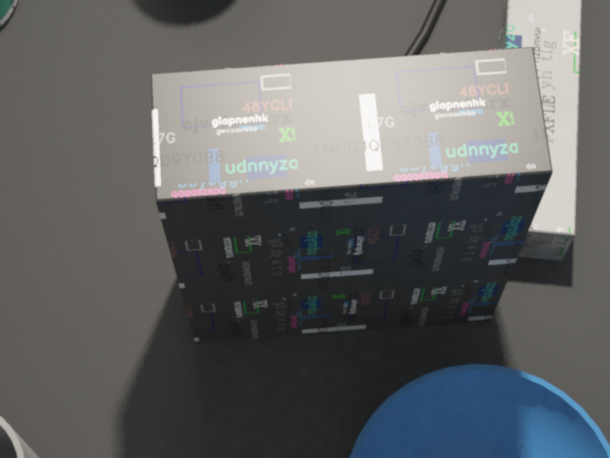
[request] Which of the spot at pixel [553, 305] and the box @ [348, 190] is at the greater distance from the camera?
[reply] It would be the spot at pixel [553, 305].
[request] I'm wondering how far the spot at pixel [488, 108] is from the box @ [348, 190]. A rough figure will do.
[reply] I'd say 3 inches.
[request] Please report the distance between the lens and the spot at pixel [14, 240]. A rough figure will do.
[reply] Roughly 31 inches.
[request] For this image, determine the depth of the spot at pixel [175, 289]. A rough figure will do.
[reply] Somewhere near 31 inches.
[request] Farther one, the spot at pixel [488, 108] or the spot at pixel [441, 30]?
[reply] The spot at pixel [441, 30] sits farther back.
